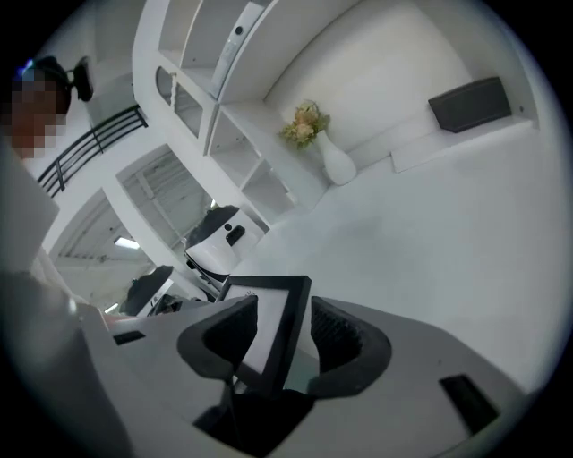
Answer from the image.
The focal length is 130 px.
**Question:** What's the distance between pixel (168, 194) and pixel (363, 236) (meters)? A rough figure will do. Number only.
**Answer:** 3.64

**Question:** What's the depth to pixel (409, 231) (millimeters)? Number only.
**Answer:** 144

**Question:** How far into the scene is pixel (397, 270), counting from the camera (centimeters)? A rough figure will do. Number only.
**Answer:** 12

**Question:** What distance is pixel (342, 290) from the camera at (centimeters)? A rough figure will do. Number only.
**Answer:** 16

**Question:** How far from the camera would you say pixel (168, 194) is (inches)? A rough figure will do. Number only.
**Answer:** 97

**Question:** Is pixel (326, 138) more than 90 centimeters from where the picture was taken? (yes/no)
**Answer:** no

